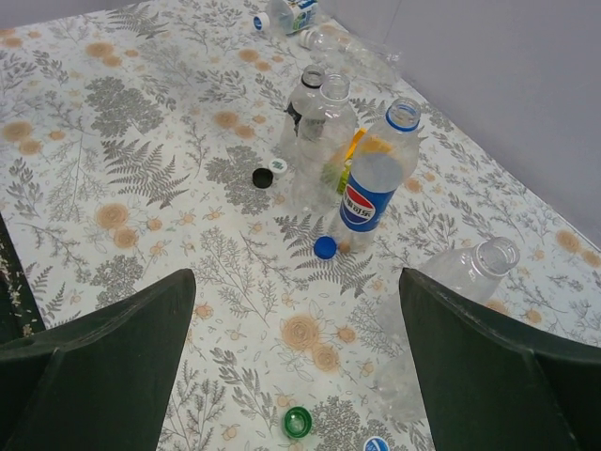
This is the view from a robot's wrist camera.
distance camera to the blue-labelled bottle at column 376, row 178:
37.2 cm.
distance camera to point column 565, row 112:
54.4 cm.
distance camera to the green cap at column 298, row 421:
38.6 cm.
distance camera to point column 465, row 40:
61.5 cm.
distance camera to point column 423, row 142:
64.3 cm.
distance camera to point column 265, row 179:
54.2 cm.
